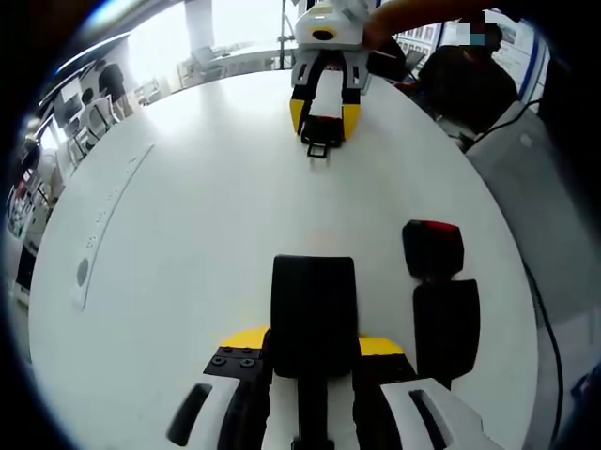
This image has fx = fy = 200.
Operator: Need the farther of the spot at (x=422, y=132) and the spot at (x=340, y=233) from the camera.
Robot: spot at (x=422, y=132)
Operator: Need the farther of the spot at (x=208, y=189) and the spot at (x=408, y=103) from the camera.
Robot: spot at (x=408, y=103)
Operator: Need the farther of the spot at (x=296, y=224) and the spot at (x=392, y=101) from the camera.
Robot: spot at (x=392, y=101)
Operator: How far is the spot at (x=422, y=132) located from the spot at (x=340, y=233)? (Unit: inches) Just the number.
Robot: 10.6
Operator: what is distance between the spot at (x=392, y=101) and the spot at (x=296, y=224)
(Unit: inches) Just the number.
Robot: 15.4
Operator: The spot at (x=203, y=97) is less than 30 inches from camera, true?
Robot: yes
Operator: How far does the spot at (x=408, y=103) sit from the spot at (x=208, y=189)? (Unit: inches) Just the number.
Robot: 18.2
